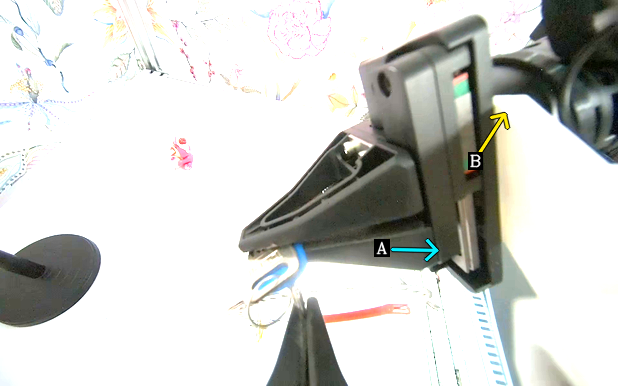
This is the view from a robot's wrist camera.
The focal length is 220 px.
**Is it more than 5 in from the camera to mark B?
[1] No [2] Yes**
[1]

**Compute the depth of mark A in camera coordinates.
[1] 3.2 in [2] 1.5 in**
[1]

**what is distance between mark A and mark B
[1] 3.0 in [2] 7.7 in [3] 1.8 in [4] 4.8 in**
[3]

